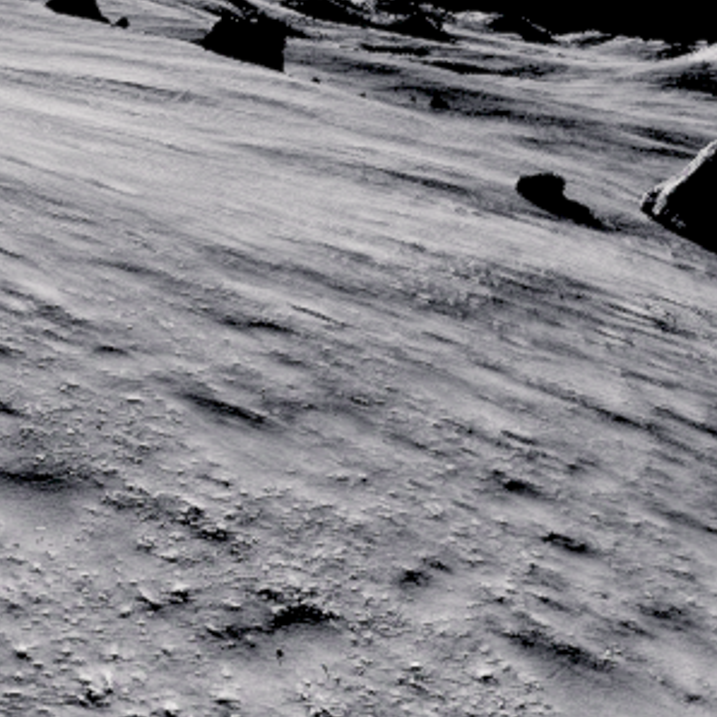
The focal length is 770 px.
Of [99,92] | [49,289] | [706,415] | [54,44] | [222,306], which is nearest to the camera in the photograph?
[49,289]

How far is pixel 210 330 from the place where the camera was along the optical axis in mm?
9929

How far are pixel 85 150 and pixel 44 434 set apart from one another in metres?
15.8

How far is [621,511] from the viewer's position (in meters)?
9.29

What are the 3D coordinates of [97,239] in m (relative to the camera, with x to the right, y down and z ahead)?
(-4.05, -1.81, 11.93)

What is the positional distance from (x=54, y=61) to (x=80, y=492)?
182 ft

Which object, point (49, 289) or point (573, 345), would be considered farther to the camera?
point (573, 345)

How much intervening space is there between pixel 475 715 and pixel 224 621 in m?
1.88

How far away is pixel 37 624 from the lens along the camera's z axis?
4545mm

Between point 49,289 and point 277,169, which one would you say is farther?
point 277,169

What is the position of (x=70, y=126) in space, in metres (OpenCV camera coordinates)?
(-9.53, -7.60, 25.71)

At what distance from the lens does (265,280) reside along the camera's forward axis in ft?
43.0

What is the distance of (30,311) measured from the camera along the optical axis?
8458mm

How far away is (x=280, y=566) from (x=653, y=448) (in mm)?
7553

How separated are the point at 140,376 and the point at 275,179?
61.4 feet

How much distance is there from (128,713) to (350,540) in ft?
9.18

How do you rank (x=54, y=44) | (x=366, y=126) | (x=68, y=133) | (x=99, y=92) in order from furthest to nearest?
(x=54, y=44), (x=366, y=126), (x=99, y=92), (x=68, y=133)

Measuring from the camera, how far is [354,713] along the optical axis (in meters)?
4.88

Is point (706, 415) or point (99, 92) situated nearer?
point (706, 415)

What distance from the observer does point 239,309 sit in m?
11.1

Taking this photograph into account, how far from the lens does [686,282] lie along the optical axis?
29.8 meters

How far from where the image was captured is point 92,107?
35.1 meters

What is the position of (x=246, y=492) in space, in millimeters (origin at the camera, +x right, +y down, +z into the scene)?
(-1005, 1201, 6766)
